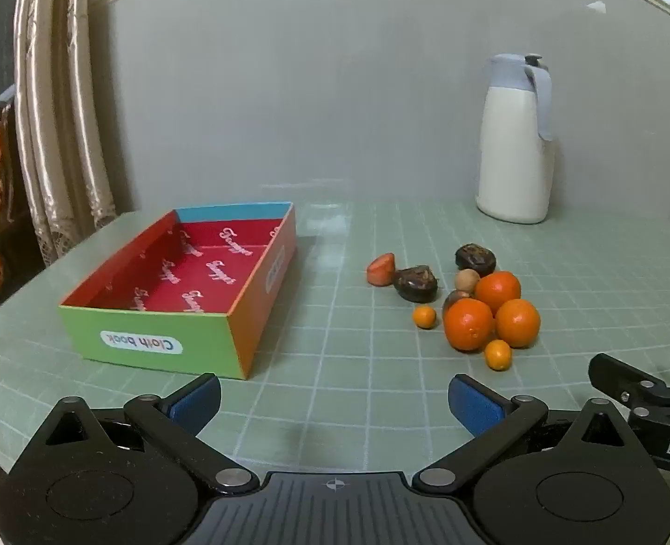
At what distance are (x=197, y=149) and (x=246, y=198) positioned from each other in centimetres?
15.0

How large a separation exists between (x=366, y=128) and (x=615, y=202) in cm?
55.6

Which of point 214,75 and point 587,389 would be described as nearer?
point 587,389

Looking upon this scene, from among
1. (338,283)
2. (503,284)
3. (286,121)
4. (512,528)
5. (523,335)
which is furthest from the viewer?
(286,121)

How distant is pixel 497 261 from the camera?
391 mm

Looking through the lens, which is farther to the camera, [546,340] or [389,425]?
[546,340]

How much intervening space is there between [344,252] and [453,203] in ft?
0.900

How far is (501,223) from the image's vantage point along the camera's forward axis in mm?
505

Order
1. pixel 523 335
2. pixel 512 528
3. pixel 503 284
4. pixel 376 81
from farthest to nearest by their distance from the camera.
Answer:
pixel 376 81, pixel 503 284, pixel 523 335, pixel 512 528

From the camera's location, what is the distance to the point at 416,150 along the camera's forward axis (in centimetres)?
60.2

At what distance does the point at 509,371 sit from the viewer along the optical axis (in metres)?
0.232

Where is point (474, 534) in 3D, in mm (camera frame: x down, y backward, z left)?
(42, -41, -23)

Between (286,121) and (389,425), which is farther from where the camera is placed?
(286,121)

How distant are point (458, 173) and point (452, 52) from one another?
0.760 feet

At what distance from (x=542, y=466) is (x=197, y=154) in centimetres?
74.7

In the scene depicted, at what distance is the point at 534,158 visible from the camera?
0.442 meters

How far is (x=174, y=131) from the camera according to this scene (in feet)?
2.102

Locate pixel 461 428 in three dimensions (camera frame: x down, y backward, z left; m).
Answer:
(0.097, -0.192, -0.079)

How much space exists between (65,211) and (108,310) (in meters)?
0.596

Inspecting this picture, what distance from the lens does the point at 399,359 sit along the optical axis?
0.257 metres

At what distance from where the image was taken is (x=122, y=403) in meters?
0.211

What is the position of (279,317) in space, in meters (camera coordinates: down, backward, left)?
(0.041, -0.312, 0.050)

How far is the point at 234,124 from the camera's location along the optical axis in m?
0.623
